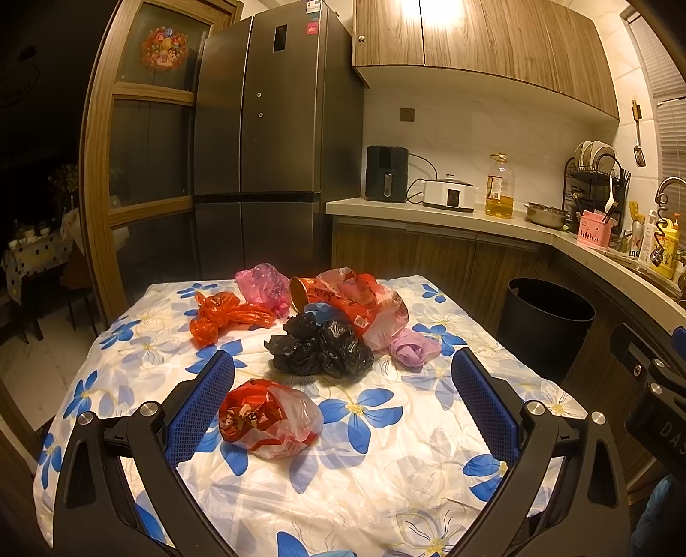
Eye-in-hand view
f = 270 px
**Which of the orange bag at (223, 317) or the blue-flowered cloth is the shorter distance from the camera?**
the blue-flowered cloth

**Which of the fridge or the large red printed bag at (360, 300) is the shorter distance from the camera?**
the large red printed bag

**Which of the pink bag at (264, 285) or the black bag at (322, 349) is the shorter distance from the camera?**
the black bag

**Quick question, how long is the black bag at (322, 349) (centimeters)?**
13.0 cm

